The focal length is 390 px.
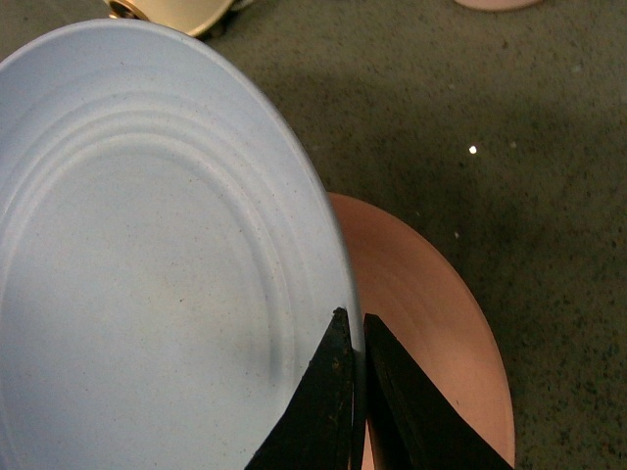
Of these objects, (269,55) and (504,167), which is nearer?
(504,167)

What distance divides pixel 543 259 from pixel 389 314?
85 millimetres

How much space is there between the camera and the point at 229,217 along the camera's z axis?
0.13 metres

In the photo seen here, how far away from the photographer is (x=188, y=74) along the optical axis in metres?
0.13

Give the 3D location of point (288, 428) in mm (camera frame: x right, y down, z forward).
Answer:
(-4, 31, 64)

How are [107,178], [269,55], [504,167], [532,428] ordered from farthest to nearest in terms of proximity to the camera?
1. [269,55]
2. [504,167]
3. [532,428]
4. [107,178]

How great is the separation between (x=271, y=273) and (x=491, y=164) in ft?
0.54

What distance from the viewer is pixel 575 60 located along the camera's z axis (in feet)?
0.75

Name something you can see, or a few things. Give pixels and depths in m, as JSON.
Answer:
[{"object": "light blue plate", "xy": [148, 265], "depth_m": 0.143}, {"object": "pink plate", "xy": [421, 324], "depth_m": 0.186}]

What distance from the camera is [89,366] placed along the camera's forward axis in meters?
0.15

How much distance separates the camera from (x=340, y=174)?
0.26 metres

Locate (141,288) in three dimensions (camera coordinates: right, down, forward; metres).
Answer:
(-0.064, 0.018, 0.143)

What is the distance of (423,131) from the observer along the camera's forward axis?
0.813 ft

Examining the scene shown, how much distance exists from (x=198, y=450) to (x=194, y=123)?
11.2 cm

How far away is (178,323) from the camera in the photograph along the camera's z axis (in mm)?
137

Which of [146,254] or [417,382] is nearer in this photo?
[417,382]

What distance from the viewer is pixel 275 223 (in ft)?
0.41

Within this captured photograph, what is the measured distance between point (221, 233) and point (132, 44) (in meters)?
0.07
